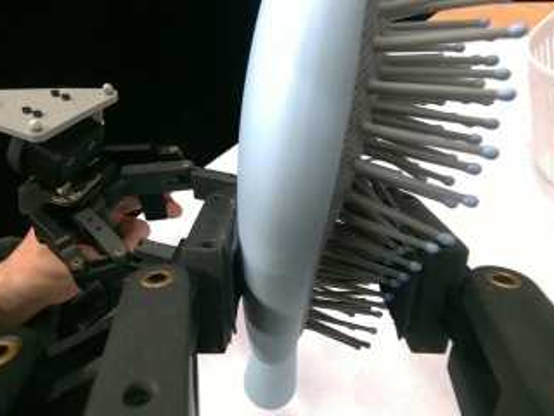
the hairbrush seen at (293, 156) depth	6 centimeters
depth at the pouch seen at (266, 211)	Pouch not visible
